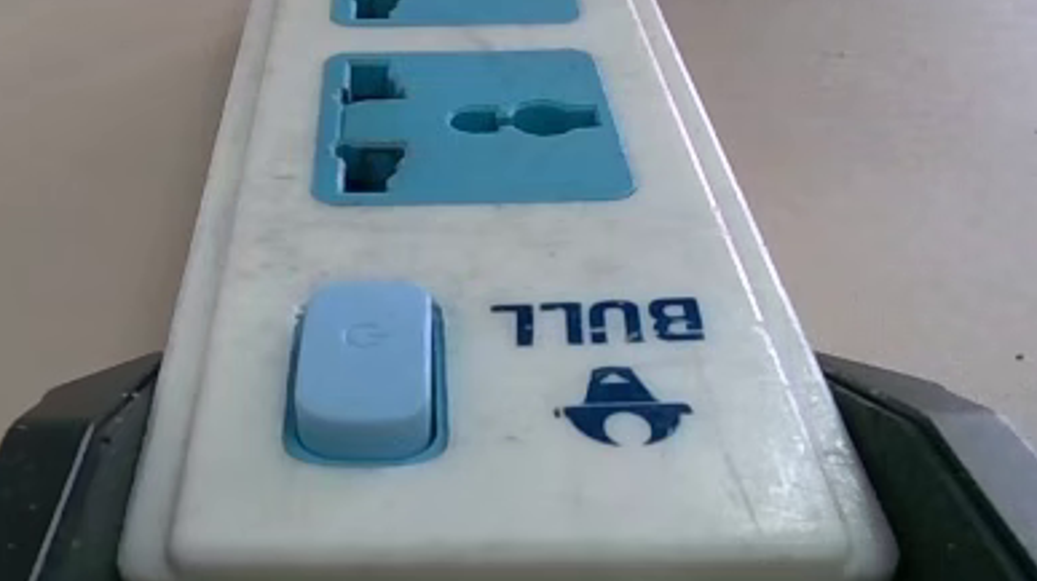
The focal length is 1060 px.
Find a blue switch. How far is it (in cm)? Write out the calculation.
Pixel: (363, 386)
Opposite edges: (293, 372), (438, 372)
Size in the image = 438 - 293 = 145 px
Actual size: about 1.2 cm
Distance from the camera = focal length * actual size / size in the image = 1060 * 1.2 / 145 = 8.8 cm
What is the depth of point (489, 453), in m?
0.08
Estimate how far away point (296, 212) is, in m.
0.11
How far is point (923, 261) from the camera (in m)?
0.15
